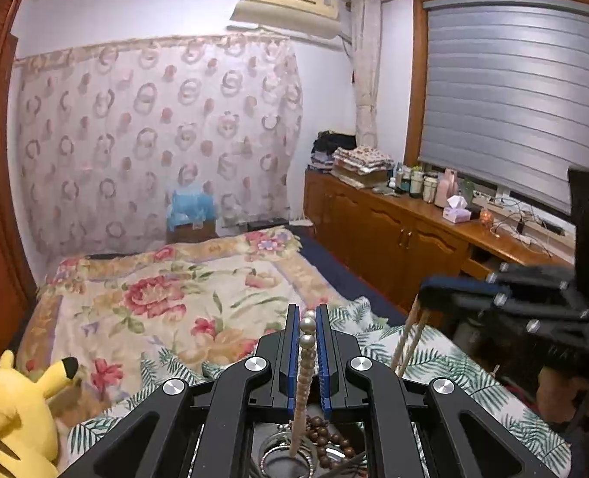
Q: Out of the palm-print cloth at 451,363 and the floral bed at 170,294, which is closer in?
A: the palm-print cloth
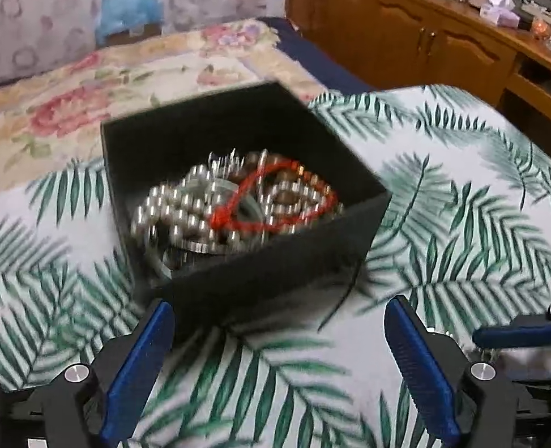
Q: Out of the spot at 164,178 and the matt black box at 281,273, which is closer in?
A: the matt black box at 281,273
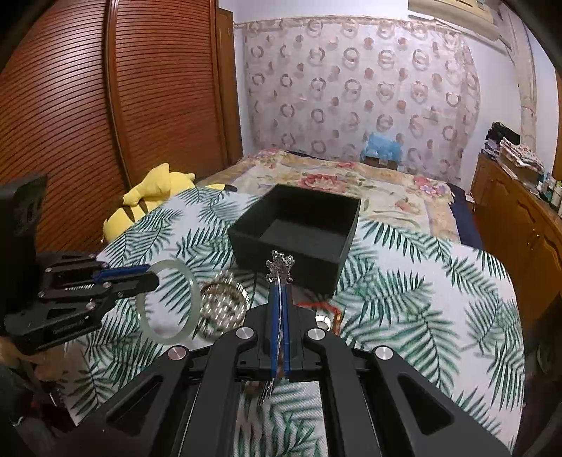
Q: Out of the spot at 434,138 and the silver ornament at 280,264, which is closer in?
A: the silver ornament at 280,264
